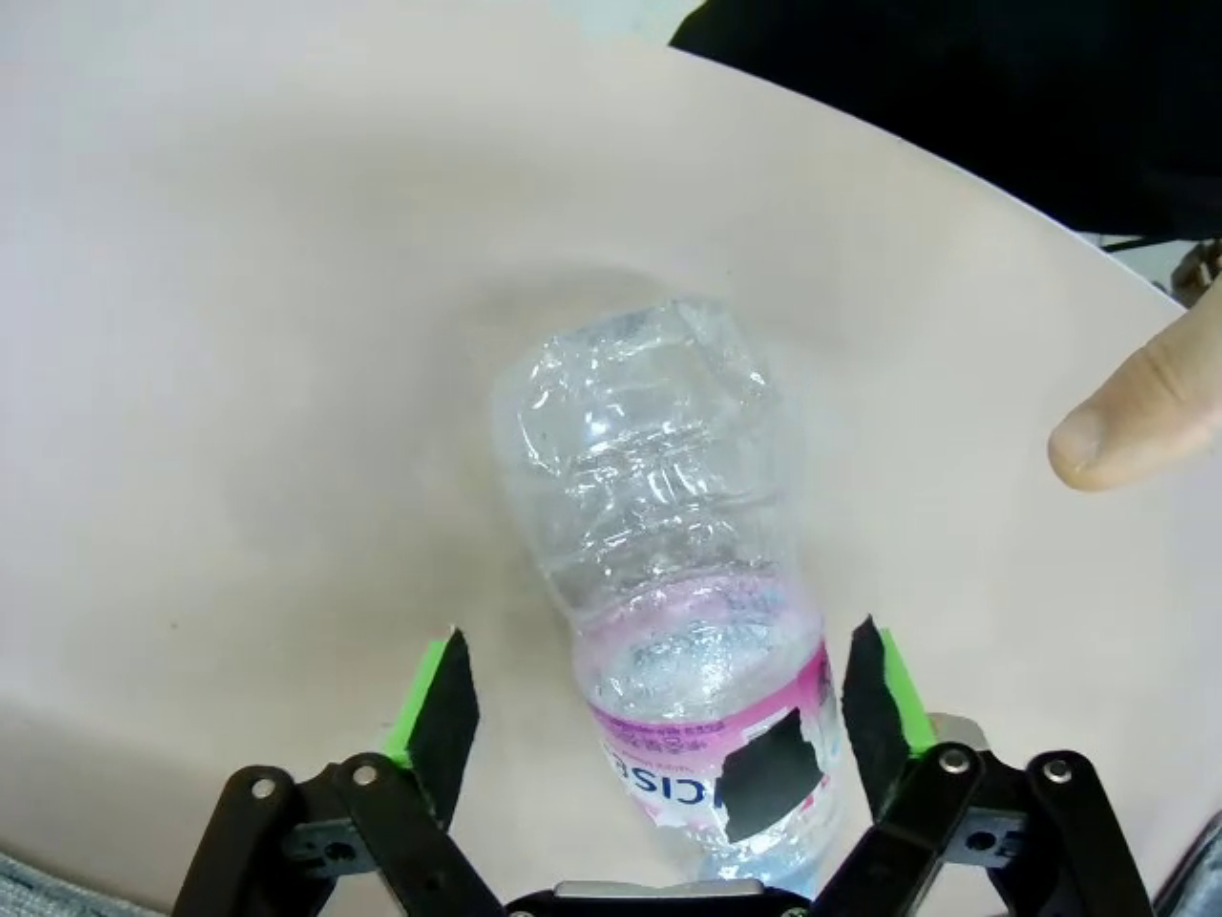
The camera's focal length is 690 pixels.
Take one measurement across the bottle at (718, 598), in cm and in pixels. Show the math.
Actual size ≈ 4.5 cm
Endpoints: (570, 625), (803, 583)
Size in the image = √((803 - 570)² + (625 - 583)²) = 237 px
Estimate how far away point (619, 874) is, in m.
0.190
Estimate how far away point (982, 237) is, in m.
0.169
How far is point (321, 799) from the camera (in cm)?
9.1
